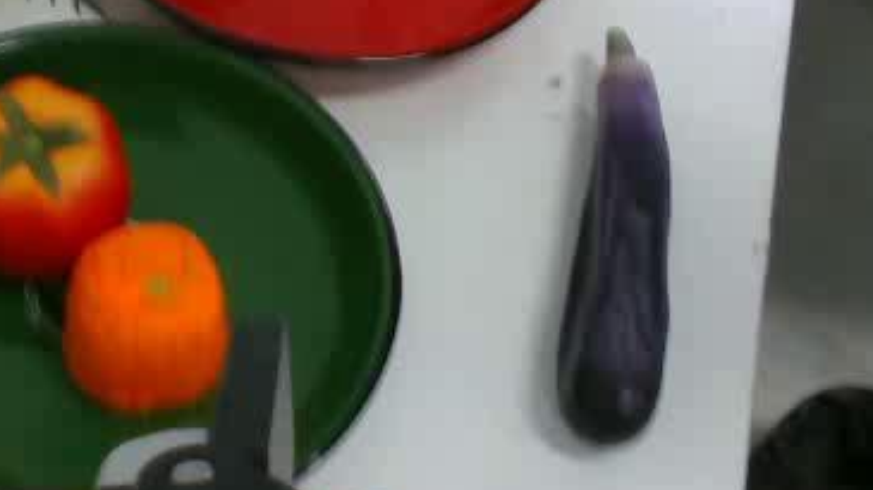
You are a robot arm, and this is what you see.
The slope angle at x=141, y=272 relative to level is 4°.
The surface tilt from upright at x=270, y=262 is 79°.
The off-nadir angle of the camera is 34°.
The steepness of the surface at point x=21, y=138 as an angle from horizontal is 3°.
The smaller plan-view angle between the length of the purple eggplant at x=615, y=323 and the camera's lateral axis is 81°.
